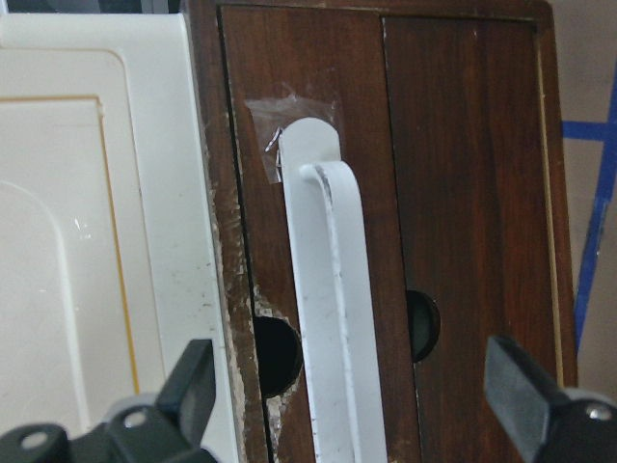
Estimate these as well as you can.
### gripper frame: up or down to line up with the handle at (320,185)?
up

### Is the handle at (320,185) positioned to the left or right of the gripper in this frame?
left

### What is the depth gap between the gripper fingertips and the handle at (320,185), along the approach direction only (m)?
0.055

